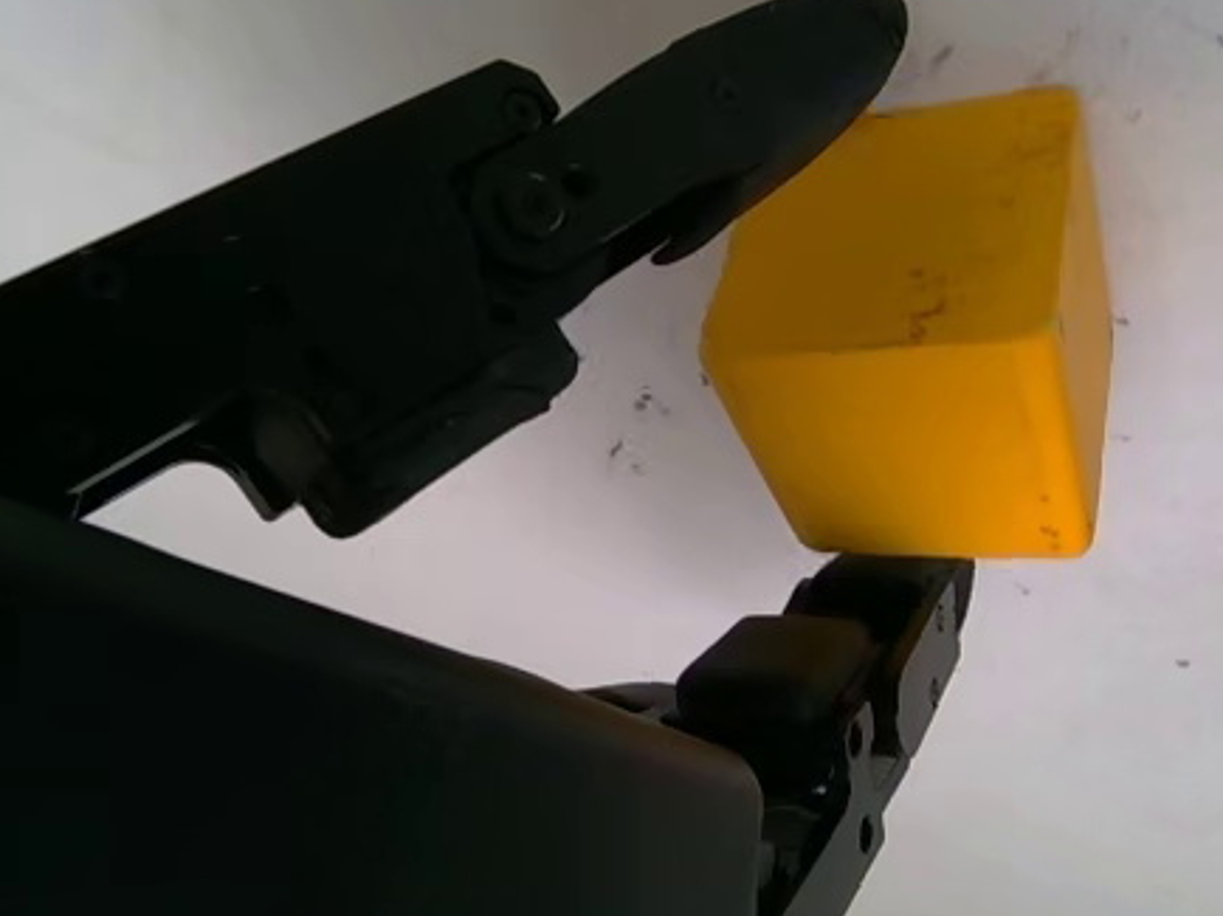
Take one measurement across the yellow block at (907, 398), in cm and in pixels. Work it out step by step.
True size ≈ 6.4 cm
Edge pixels: (900, 112), (912, 557)
Size in the image = √((912 - 900)² + (557 - 112)²) = 445 px
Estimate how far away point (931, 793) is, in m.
0.40
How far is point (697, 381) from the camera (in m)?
0.23
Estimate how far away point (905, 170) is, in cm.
15.0
